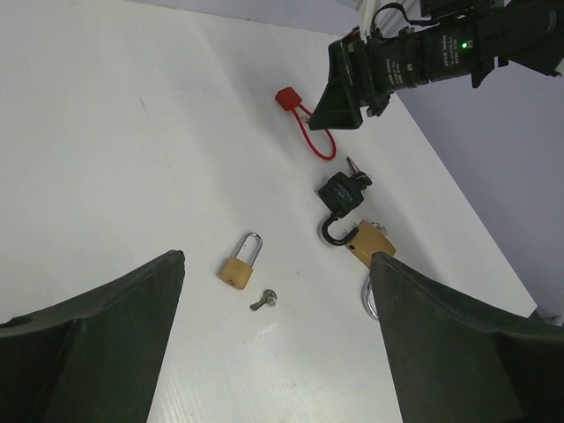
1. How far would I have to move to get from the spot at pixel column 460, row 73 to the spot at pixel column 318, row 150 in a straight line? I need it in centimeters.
Measured point to point, the spot at pixel column 460, row 73 and the spot at pixel column 318, row 150 are 24.3 centimeters apart.
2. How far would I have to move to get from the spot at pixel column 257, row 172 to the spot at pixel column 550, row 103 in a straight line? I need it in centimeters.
Measured point to point, the spot at pixel column 257, row 172 and the spot at pixel column 550, row 103 are 56.8 centimeters apart.
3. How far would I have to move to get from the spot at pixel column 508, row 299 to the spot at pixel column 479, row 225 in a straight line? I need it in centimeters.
Measured point to point, the spot at pixel column 508, row 299 and the spot at pixel column 479, row 225 are 15.1 centimeters apart.
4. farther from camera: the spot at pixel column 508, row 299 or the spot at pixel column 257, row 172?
Of the two, the spot at pixel column 508, row 299 and the spot at pixel column 257, row 172, the farther is the spot at pixel column 508, row 299.
